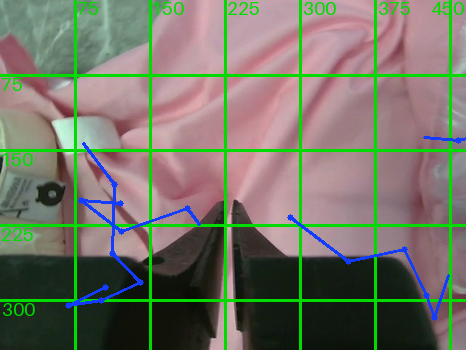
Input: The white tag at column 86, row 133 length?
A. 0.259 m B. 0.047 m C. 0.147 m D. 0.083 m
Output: B
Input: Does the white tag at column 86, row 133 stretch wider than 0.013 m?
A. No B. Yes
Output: B
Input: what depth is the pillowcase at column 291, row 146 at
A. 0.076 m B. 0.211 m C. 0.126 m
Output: B
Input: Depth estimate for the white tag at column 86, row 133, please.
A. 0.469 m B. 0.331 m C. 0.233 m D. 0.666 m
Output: C
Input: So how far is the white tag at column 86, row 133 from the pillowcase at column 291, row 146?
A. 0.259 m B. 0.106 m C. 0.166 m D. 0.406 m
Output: C
